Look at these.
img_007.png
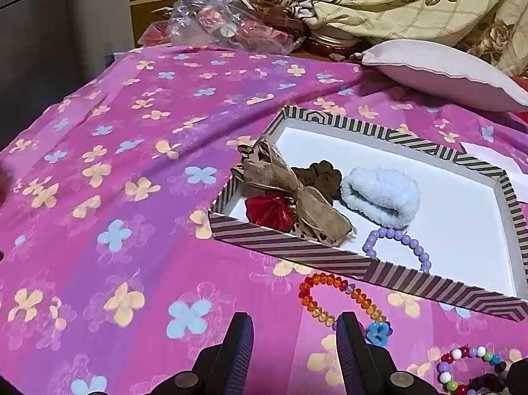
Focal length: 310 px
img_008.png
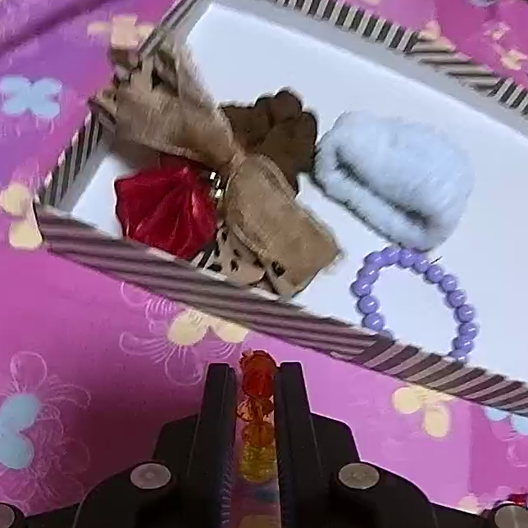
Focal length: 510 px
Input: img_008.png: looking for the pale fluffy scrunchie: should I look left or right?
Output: Right
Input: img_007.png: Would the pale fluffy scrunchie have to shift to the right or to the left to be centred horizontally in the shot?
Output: Left
